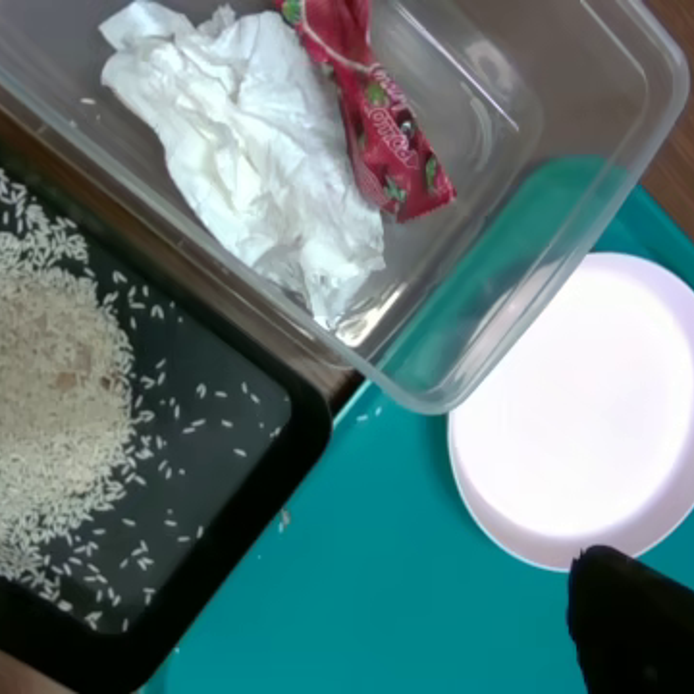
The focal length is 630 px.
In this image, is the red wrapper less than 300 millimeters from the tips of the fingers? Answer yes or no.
Yes
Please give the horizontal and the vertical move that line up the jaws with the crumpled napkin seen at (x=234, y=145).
19 millimeters left, 29 millimeters up
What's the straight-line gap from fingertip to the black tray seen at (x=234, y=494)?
253 millimeters
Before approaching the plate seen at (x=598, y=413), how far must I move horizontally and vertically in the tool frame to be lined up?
197 millimeters right, 130 millimeters down
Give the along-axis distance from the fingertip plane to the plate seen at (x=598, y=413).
253 millimeters
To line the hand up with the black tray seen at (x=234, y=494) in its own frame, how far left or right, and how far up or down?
22 millimeters left, 150 millimeters down
